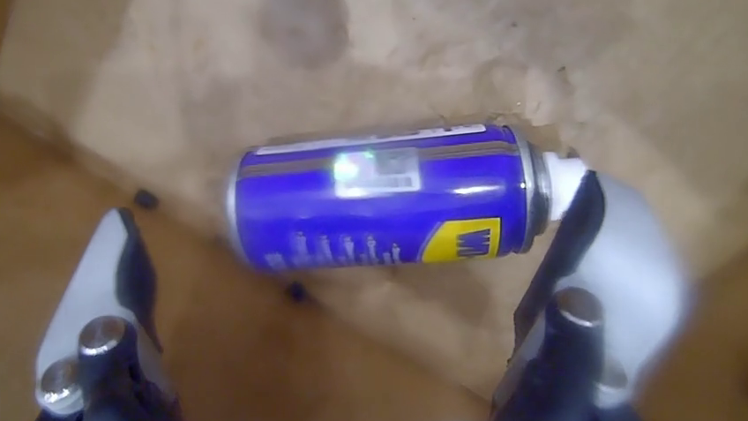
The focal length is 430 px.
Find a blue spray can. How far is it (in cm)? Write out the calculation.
Position in the image: (385, 205)
Opposite edges: (401, 134), (412, 263)
Apparent size = √((412 - 401)² + (263 - 134)²) = 129 px
True size ≈ 4.1 cm
Distance = focal length · true size / apparent size = 430 · 4.1 / 129 = 13.7 cm
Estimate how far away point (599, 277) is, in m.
0.07
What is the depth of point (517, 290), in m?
0.18
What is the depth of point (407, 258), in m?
0.14
